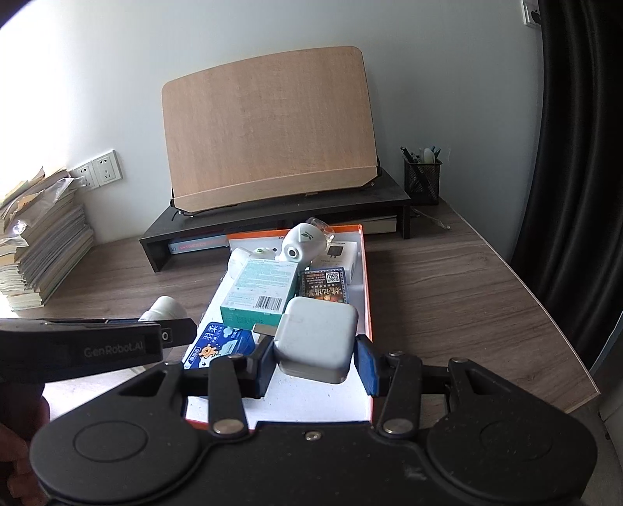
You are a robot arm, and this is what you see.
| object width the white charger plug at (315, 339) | 4 centimetres |
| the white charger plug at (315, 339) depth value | 13 centimetres |
